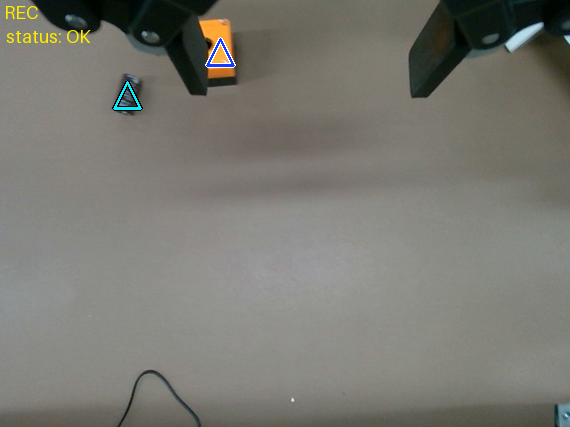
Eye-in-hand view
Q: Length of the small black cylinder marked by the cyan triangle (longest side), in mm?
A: 67 millimeters
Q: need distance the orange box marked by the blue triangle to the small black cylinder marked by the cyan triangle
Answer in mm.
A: 173 millimeters
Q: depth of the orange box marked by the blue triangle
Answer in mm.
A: 523 millimeters
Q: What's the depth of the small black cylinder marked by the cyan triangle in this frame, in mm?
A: 562 millimeters
